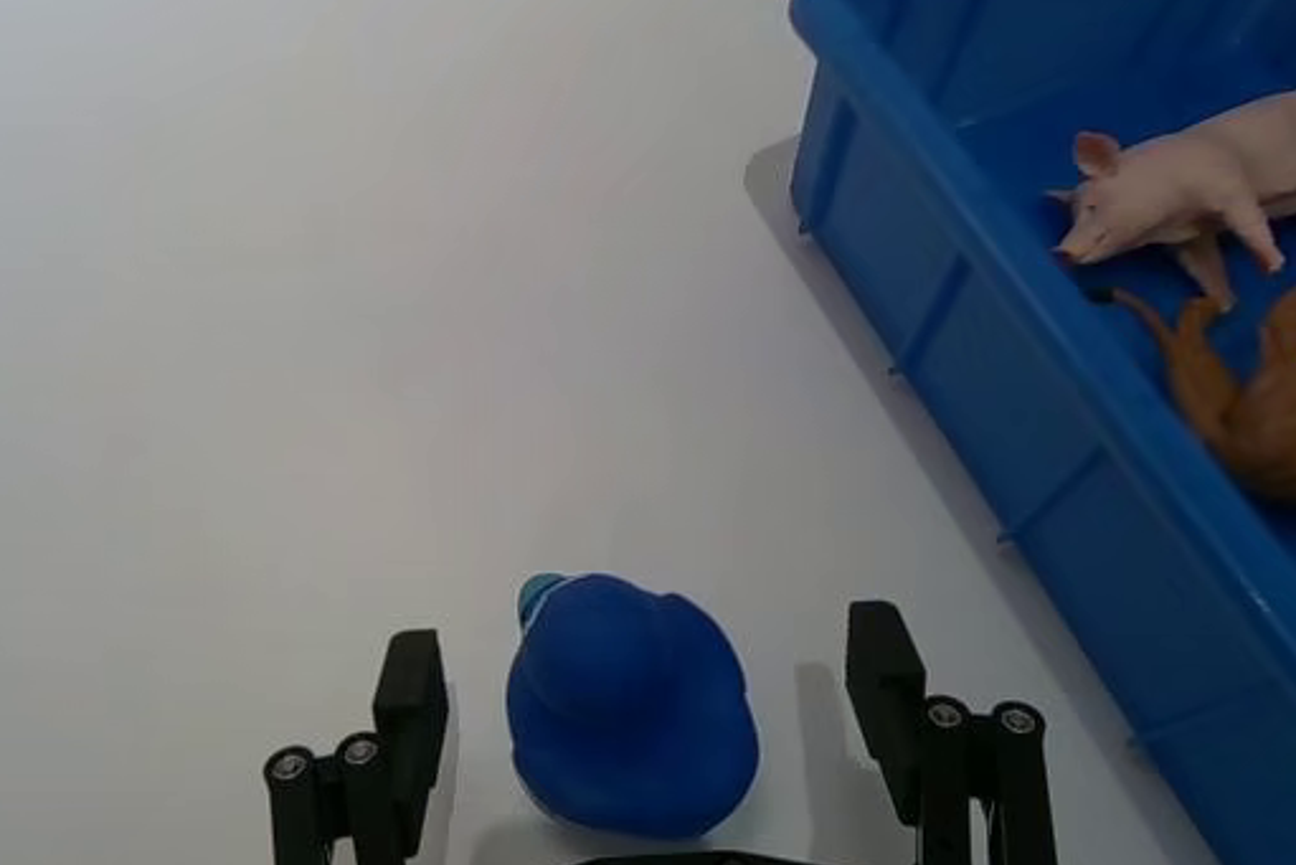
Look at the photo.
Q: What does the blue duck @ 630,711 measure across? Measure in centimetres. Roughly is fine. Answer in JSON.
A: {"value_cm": 5}
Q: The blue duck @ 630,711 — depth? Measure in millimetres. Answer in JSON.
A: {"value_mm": 162}
